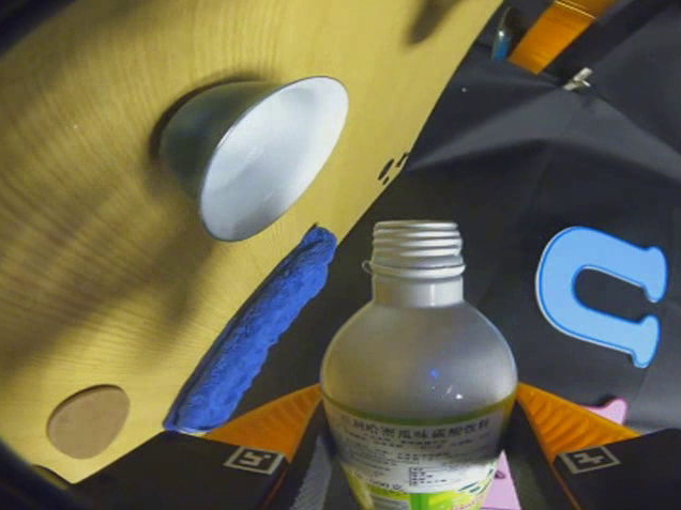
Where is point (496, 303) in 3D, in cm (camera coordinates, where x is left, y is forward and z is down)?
(-25.9, 52.2, 9.3)

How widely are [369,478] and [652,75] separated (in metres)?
0.77

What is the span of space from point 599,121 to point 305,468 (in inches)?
26.72

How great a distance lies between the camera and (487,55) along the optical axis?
516 mm

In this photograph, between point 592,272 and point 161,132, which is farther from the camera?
point 592,272

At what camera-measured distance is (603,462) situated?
4.9cm

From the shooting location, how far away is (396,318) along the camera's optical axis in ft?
0.30

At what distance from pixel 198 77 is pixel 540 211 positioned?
1.855ft

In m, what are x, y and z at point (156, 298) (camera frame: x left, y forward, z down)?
(0.122, 0.199, 0.031)

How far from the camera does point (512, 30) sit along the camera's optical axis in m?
0.17

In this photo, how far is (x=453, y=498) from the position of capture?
0.09 meters

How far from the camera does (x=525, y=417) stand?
0.09 meters

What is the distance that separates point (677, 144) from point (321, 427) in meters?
0.74

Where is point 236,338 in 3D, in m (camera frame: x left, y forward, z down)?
(0.114, 0.341, 0.098)

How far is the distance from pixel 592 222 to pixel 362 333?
59.7cm

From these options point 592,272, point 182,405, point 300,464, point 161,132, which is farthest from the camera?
point 592,272

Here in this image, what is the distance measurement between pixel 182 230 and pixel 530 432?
202 mm

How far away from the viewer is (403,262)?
91mm

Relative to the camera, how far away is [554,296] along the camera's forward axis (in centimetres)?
47.2

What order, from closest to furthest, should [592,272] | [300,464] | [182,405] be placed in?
[300,464], [182,405], [592,272]

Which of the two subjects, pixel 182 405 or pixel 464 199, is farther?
pixel 464 199

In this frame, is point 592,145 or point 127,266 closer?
point 127,266

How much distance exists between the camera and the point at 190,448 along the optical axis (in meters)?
0.07
